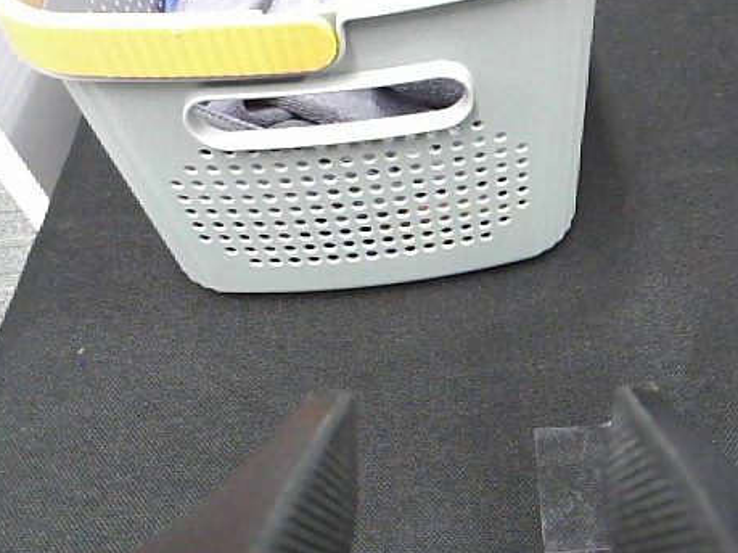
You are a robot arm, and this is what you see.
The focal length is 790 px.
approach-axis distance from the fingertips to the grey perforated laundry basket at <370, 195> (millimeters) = 264
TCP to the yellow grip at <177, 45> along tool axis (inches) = 8.1
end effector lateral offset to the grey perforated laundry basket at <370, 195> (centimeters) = 4.8 left
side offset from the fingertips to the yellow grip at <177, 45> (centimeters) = 11.0 left
